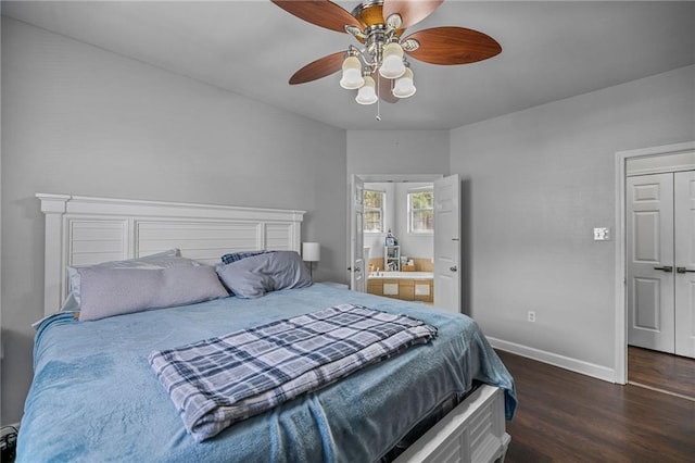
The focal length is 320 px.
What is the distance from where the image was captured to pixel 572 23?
200 centimetres

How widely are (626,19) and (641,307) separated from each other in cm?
312

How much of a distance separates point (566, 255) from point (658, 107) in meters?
1.42

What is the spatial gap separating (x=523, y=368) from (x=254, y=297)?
265 centimetres

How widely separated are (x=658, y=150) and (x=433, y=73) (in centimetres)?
194

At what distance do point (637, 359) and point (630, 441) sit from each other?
5.87ft

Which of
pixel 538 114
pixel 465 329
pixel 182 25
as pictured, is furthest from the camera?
pixel 538 114

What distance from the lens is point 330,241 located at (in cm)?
382

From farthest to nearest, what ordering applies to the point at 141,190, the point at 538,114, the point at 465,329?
the point at 538,114 > the point at 141,190 > the point at 465,329

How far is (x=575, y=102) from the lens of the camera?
3.08m

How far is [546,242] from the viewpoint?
328 centimetres

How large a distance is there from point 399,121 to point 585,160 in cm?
189

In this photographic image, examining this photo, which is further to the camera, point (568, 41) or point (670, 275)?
point (670, 275)

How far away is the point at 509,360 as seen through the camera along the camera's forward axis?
11.0 feet

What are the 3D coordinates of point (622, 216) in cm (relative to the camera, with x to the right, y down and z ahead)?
(240, -13, 281)

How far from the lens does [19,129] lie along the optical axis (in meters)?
2.00

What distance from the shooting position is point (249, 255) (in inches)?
108

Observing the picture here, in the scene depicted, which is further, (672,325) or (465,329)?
(672,325)

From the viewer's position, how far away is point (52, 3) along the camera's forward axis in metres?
1.88

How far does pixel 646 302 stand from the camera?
357cm

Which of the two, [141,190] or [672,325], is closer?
[141,190]

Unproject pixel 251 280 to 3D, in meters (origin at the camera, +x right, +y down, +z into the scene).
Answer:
(-0.69, 0.35, 2.31)

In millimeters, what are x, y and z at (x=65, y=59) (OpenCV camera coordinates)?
(-1893, -1156, 2164)
